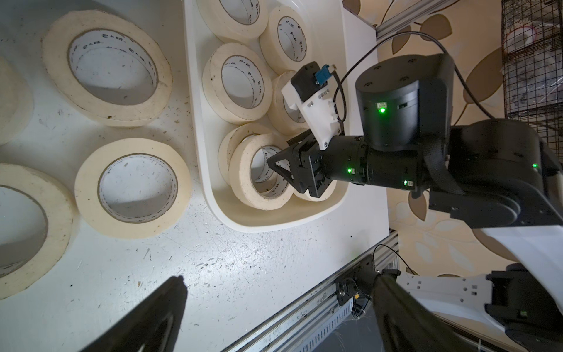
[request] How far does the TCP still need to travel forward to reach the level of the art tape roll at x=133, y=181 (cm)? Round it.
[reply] 17 centimeters.
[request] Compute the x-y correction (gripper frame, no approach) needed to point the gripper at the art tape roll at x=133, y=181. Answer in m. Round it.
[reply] It's 0.20 meters left and 0.04 meters down.
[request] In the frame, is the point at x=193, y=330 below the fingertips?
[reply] Yes.
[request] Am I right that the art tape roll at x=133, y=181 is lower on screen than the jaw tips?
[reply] No.
